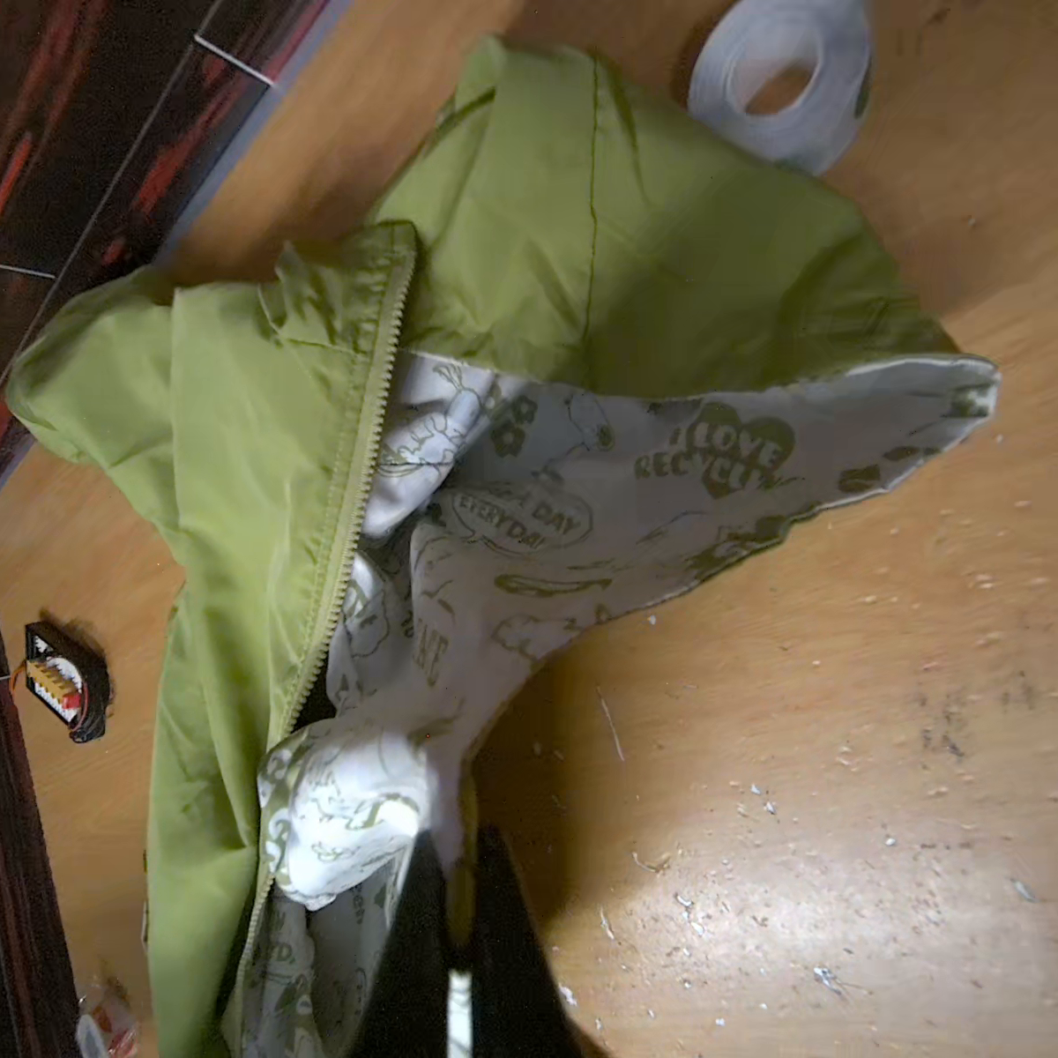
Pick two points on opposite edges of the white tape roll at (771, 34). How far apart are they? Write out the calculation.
Physical span ≈ 5.5 cm
Edge pixels: (706, 45), (867, 96)
Span in pixels = √((867 − 706)² + (96 − 45)²) = 169 px
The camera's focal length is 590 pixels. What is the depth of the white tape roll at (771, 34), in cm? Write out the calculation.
Depth = focal length × physical span / span in pixels = 590 × 5.5 / 169 = 19.2 cm
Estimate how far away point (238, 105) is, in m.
0.405
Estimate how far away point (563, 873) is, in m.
0.289
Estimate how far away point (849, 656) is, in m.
0.216
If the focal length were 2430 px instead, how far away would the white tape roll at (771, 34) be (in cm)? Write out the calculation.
Depth = focal length × physical span / span in pixels = 2430 × 5.5 / 169 = 79.1 cm
